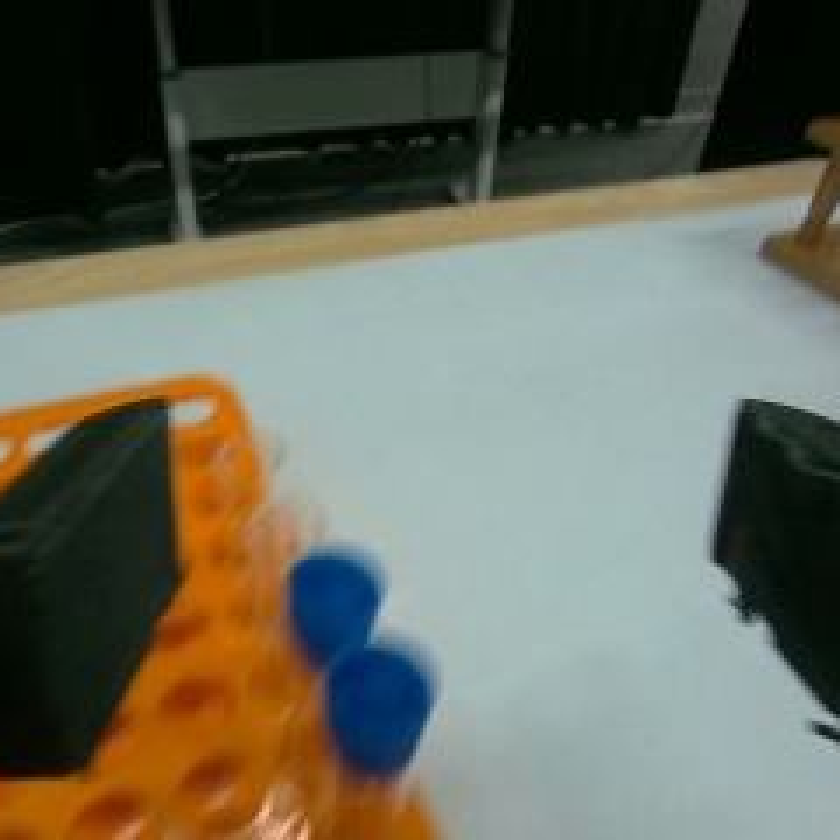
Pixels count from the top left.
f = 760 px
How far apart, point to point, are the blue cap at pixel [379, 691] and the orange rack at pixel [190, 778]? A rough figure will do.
Roughly 0.08 m.
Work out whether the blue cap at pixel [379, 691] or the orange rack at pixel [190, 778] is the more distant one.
The orange rack.
